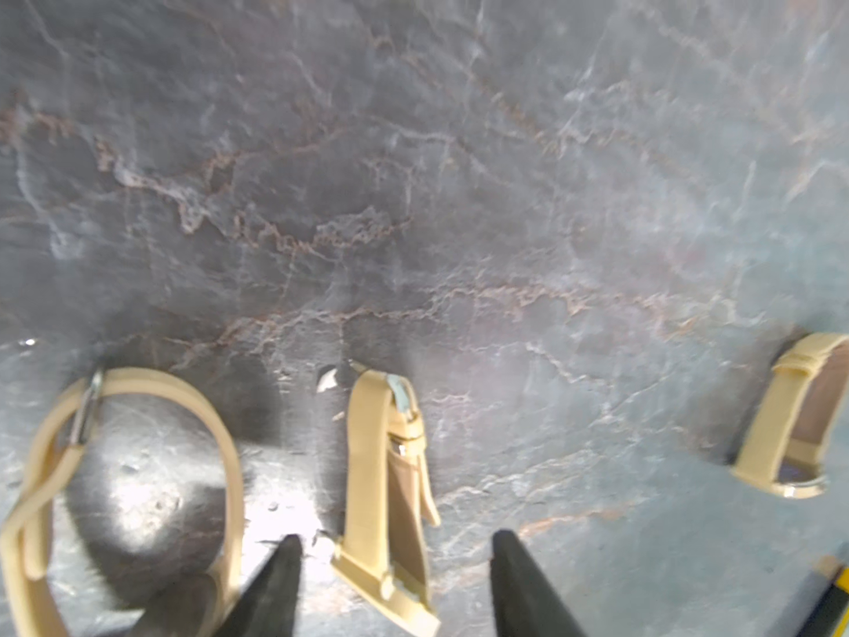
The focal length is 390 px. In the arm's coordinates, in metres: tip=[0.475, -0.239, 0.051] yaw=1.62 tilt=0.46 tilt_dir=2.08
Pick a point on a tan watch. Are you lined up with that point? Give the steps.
Tan watch: pixel (770, 467)
Where the gripper would land: (384, 536)
Offset right in the picture ≈ 0.211 m
Offset up in the picture ≈ -0.038 m, after correcting for the viewing angle (in raw pixels, the point is above the landing spot)
Picture right, in the arm's axes = (cos(yaw), sin(yaw)) = (cos(1.62), sin(1.62)) = (-0.049, 0.999)
Picture up, in the arm's axes = (-sin(yaw), cos(yaw)) = (-0.999, -0.049)
Move = offset right × picture right + offset up × picture up = 0.211 × (-0.049, 0.999) + (-0.038) × (-0.999, -0.049) = (0.028, 0.213) m
Target = tip + move = (0.475, -0.239) + (0.028, 0.213) = (0.503, -0.026) m
Length of the move = √(0.028² + 0.213²) = 0.215 m
Lined up (within 0.02 m)? 0.215 ≥ 0.02, so no
